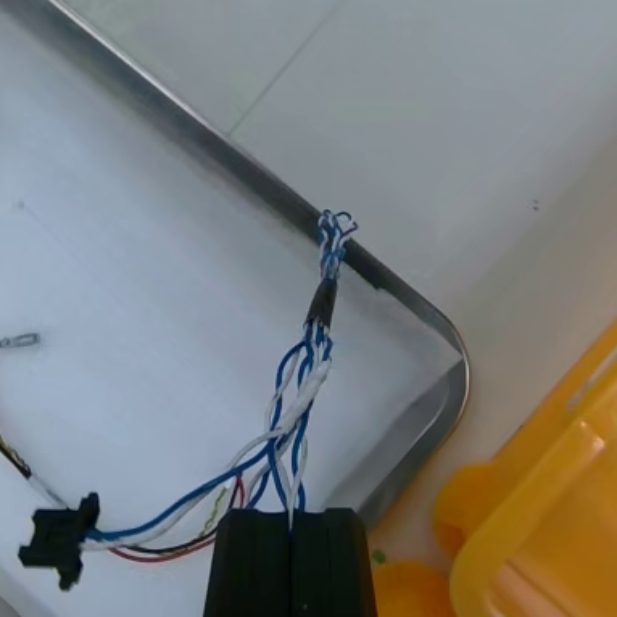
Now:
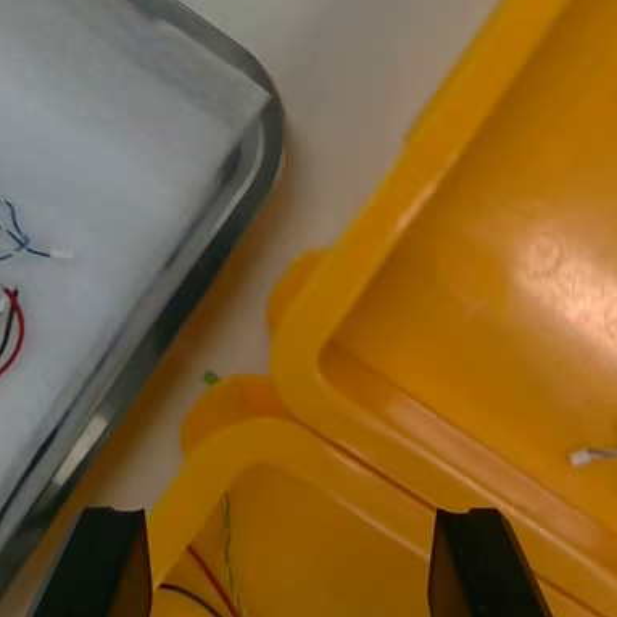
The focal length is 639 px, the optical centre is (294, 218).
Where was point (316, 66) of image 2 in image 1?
[490, 312]
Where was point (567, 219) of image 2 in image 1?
out of view
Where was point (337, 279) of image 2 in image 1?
[510, 521]
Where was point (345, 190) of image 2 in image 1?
[506, 415]
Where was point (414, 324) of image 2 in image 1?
[557, 536]
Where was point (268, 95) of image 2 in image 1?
[459, 356]
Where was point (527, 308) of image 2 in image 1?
out of view
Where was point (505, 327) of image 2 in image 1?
out of view
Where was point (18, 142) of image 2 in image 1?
[255, 356]
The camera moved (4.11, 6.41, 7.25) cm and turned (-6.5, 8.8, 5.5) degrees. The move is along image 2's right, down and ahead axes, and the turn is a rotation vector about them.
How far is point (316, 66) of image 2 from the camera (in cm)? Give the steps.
Match in image 1: (490, 312)
Lens distortion: small
With the camera's turn undone = (490, 312) rotated by (6.5, -8.8, -5.5) degrees = (390, 223)
Parallax in y = 223 - 66 = 157 px
Pixels from centre = 223 - 218 = 5 px
Depth = (focal length × move down - pixels from centre × move ahead) / parallax = (639 × 6.41 - 5 × 7.25) / 157 = (4095.99 - 36.25) / 157 = 4059.74 / 157 = 25.9 cm
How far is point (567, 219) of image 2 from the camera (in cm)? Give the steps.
Match in image 1: out of view, so can't triangulate
Depth ≈ 27.7 cm
